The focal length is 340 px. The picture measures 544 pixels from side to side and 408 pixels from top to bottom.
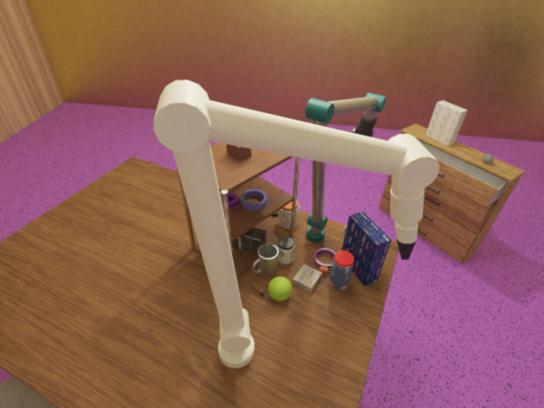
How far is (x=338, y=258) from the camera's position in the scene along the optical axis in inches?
45.45

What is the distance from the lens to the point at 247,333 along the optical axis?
93.2cm

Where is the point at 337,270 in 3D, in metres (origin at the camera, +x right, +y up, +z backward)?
(0.225, -0.230, -1.159)

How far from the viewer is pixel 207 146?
56.9 cm

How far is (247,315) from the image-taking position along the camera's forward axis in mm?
980

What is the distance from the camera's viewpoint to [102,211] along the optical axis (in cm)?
153.0

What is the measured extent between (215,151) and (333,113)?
412 mm

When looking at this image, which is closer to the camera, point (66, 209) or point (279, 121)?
point (279, 121)

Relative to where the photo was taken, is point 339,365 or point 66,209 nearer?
point 339,365

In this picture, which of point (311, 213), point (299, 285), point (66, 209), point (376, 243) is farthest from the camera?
point (66, 209)

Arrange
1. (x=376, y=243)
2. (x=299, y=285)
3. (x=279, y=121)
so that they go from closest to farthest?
1. (x=279, y=121)
2. (x=376, y=243)
3. (x=299, y=285)

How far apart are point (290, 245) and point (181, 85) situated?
832mm

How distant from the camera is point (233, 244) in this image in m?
1.346

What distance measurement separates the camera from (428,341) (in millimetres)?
1847

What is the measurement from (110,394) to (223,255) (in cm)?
58.3

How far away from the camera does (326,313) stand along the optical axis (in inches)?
45.29

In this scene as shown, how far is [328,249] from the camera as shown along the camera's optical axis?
1.344 metres

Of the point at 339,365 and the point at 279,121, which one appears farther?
the point at 339,365

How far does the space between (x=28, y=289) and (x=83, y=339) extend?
13.01 inches

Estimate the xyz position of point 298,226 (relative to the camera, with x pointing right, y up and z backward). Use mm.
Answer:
(115, -100, -1478)

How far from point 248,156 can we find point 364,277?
0.600 metres

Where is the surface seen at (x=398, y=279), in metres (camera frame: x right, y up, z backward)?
(0.815, -0.487, -2.169)

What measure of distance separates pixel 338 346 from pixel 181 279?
0.599 m
